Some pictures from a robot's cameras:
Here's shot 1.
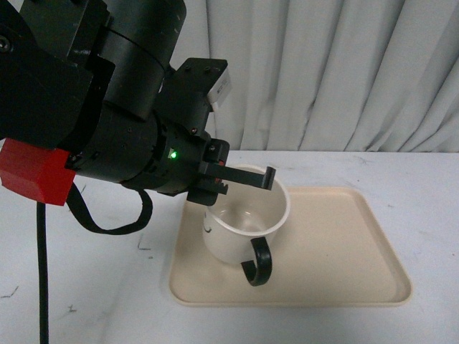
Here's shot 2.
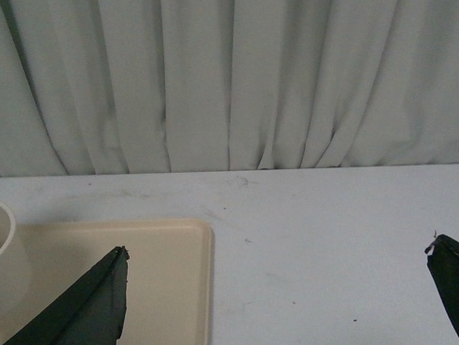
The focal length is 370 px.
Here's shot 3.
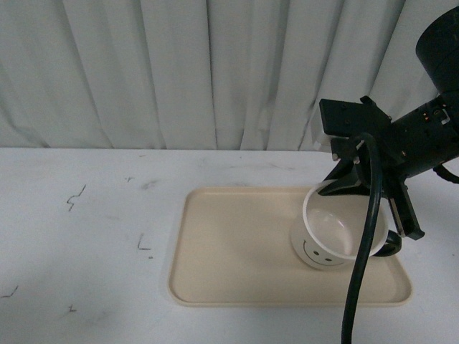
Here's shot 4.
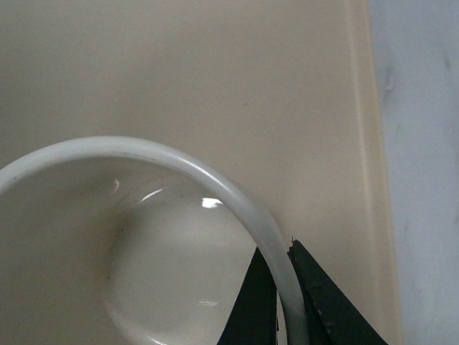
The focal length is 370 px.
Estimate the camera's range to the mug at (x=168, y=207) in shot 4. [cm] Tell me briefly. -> The camera is 16.6 centimeters from the mug at (x=168, y=207) in shot 4.
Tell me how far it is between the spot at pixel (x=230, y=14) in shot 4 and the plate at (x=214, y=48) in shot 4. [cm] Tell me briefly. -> 2.6 centimeters or so.
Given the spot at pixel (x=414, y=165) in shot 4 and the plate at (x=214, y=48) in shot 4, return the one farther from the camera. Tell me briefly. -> Farther: the spot at pixel (x=414, y=165) in shot 4
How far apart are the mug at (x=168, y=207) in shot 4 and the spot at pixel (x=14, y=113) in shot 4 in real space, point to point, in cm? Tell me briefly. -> I'd say 8.8 centimeters.
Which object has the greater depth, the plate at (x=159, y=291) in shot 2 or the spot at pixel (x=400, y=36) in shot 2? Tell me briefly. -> The spot at pixel (x=400, y=36) in shot 2, I'd say.
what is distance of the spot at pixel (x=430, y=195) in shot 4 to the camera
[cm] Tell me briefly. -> Depth: 25.5 centimeters.
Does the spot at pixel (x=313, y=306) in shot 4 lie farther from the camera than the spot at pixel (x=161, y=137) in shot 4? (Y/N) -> N
